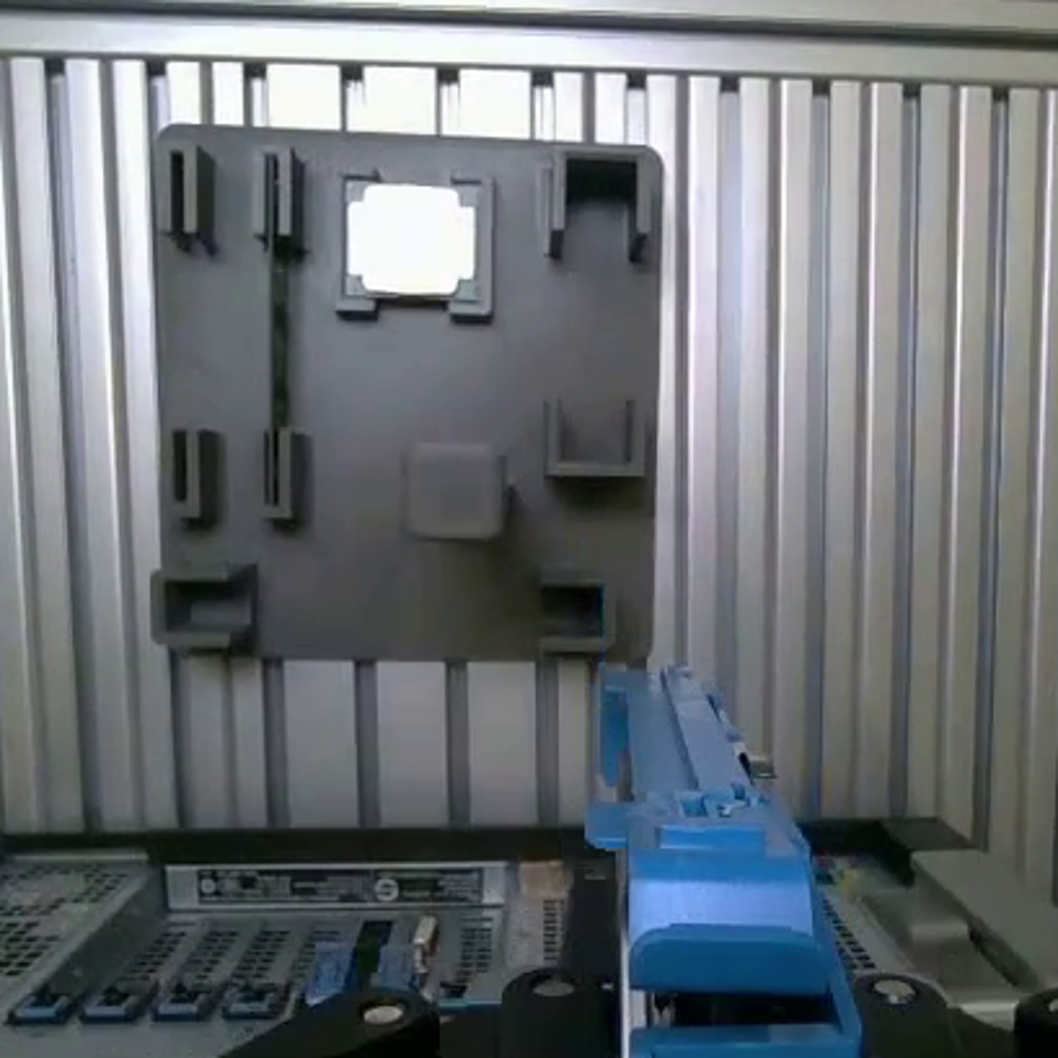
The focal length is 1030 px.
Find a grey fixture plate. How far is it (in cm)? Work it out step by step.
Pixel: (397, 394)
Edge pixels: (400, 661), (408, 136)
Apparent span = sqrt((408 - 400)**2 + (661 - 136)**2) = 525 px
True span ~ 22.2 cm
Distance = focal length * true span / apparent span = 1030 * 22.2 / 525 = 43.6 cm
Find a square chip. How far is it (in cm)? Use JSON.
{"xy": [412, 236], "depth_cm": 41.8}
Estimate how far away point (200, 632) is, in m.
0.400
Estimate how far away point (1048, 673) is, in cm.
47.0
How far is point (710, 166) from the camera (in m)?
0.451
